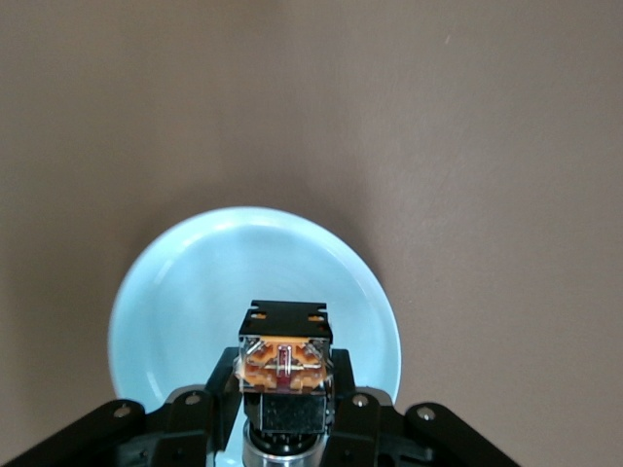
sensor-to-pixel 566,347 distance (centimetres) ... 23.4
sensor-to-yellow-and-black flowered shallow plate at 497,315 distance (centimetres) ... not in the image
plate visible ... YES
